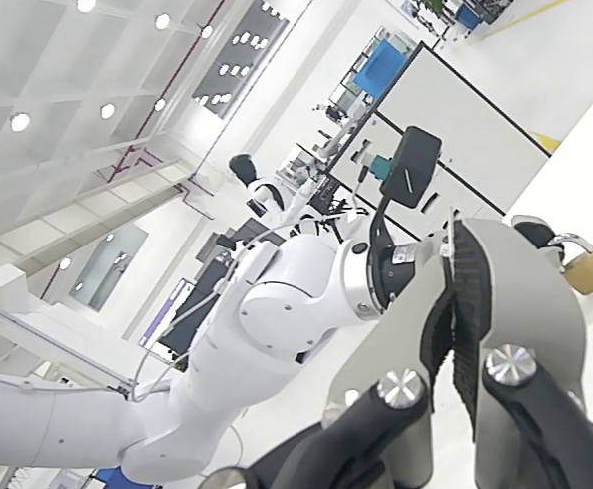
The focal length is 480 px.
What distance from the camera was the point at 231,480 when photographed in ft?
0.257

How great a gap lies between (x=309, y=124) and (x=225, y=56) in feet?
4.411

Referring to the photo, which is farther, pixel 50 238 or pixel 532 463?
pixel 50 238

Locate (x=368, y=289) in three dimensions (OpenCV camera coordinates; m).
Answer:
(0.063, 0.037, 0.407)

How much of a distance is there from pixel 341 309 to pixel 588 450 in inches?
14.09

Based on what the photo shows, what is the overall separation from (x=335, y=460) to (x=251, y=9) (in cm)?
681.8

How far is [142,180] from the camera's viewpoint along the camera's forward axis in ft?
21.421

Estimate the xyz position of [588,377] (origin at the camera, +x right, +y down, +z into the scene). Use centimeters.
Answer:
(20.8, 9.6, 30.4)

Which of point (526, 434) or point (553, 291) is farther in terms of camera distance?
point (553, 291)

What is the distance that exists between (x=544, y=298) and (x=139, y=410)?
59.1 cm

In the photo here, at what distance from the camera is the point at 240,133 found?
6271 millimetres

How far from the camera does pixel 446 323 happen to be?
0.110 m

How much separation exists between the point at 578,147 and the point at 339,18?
6071 mm

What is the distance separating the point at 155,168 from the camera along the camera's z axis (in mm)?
6566

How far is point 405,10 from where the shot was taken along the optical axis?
18.727 feet

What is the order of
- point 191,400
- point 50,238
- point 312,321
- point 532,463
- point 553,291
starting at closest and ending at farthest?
point 532,463
point 553,291
point 312,321
point 191,400
point 50,238

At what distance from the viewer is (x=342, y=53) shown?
597.7 cm

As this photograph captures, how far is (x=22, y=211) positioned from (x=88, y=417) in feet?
18.981

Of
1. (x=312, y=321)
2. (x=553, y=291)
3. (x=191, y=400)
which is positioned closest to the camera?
(x=553, y=291)

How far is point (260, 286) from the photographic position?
0.455 meters

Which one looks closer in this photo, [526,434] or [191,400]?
[526,434]

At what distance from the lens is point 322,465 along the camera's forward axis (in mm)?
74

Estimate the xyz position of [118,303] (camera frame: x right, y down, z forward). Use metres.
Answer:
(-2.022, 0.685, 6.288)
